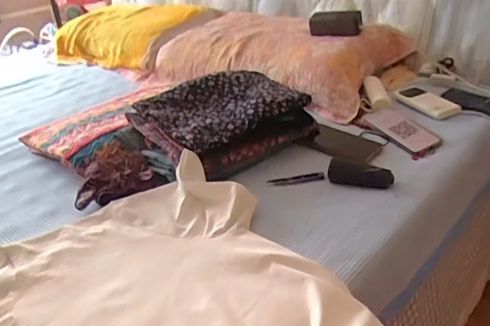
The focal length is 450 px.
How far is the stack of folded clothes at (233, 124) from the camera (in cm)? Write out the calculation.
Endpoints: (157, 154), (303, 93)
True size ≈ 30.7 cm
Apparent size = sqrt((303 - 157)^2 + (154 - 93)^2) = 158 px
Depth = focal length * true size / apparent size = 450 * 30.7 / 158 = 87.4 cm
